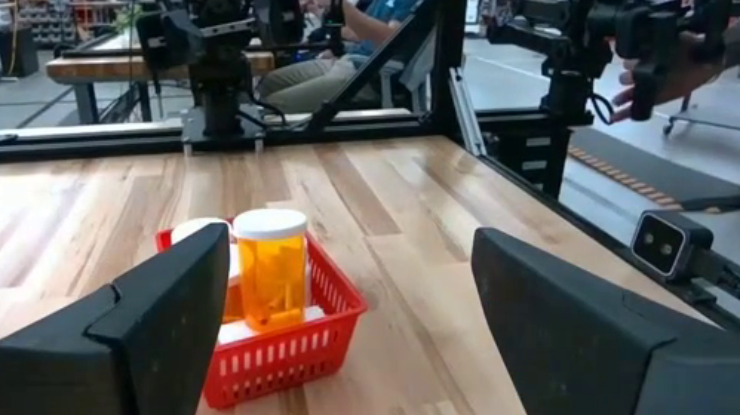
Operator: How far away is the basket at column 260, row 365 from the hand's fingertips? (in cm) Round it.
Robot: 21 cm
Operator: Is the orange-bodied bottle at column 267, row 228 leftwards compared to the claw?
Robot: Yes
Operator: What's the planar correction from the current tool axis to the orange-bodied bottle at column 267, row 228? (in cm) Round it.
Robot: 4 cm to the left and 7 cm down
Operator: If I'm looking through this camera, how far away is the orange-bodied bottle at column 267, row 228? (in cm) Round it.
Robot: 28 cm
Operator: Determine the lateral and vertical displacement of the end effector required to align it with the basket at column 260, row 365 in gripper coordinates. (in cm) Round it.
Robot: 4 cm to the left and 15 cm down
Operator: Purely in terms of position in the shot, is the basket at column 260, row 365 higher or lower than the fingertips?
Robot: Lower
